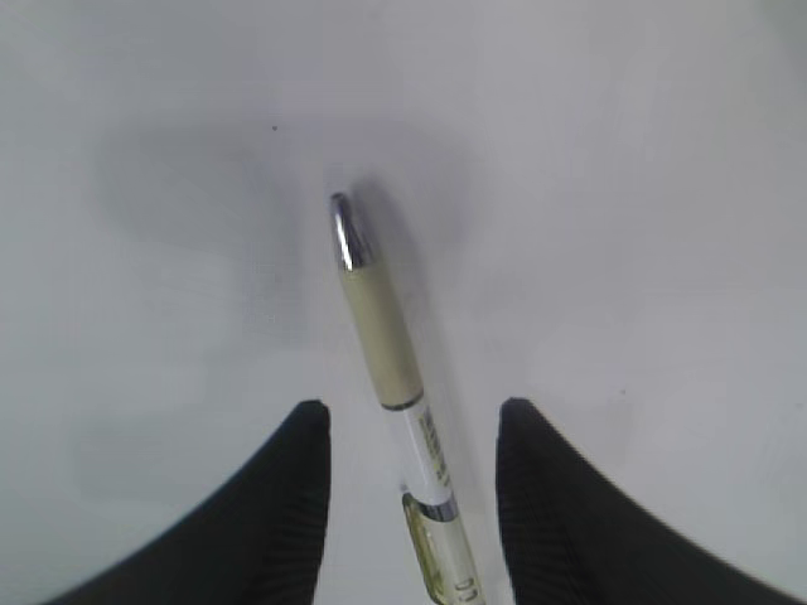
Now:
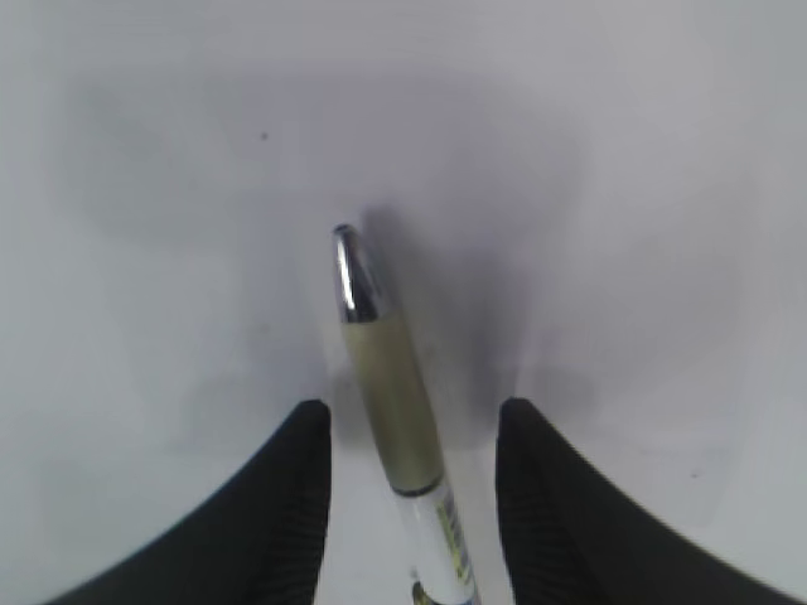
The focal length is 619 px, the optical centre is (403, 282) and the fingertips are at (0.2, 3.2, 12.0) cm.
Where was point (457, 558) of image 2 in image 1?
[436, 464]
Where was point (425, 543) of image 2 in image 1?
[410, 451]
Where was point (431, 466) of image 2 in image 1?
[413, 385]
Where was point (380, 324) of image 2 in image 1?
[368, 270]
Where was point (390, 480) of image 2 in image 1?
[378, 396]
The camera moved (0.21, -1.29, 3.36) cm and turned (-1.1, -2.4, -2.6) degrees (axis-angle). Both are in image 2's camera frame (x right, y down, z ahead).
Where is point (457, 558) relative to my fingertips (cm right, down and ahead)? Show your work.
Same point in image 1: (436, 464)
Lens distortion: small
Corrected for the turn = (436, 464) rotated by (1.1, 2.4, 2.6) degrees = (454, 454)
Disparity in y = 454 - 558 = -104 px
Pixels from centre = 454 - 282 = 172 px
Depth = (focal length * move down - pixels from centre * move ahead) / disparity = (619 * (-1.29) - 172 * 3.36) / (-104) = (-798.51 - 577.92) / (-104) = -1376.43 / (-104) = 13.2 cm
Right of the camera = (x - centre x) * depth / focal length = (457 - 403) * 13.2 / 619 = 1.2 cm
Down from the camera = (y - centre y) * depth / focal length = (558 - 282) * 13.2 / 619 = 5.9 cm
From the fingertips = (right, down, depth) - fingertips = (1.2, 5.9, 13.2) - (0.2, 3.2, 12.0) = (1.0, 2.7, 1.2) cm
Would closing now pinch that exact spot? no
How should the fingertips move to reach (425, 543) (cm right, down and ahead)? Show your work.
Same point in image 1: (410, 451)
Lens distortion: small
Corrected for the turn = (410, 451) rotated by (1.1, 2.4, 2.6) degrees = (428, 439)
Disparity in y = 439 - 543 = -104 px
Pixels from centre = 439 - 282 = 157 px
Depth = (focal length * move down - pixels from centre * move ahead) / disparity = (619 * (-1.29) - 157 * 3.36) / (-104) = (-798.51 - 527.52) / (-104) = -1326.03 / (-104) = 12.8 cm
Right of the camera = (x - centre x) * depth / focal length = (425 - 403) * 12.8 / 619 = 0.5 cm
Down from the camera = (y - centre y) * depth / focal length = (543 - 282) * 12.8 / 619 = 5.4 cm
From the fingertips = (right, down, depth) - fingertips = (0.5, 5.4, 12.8) - (0.2, 3.2, 12.0) = (0.3, 2.2, 0.8) cm
Would closing now pinch that exact spot? no
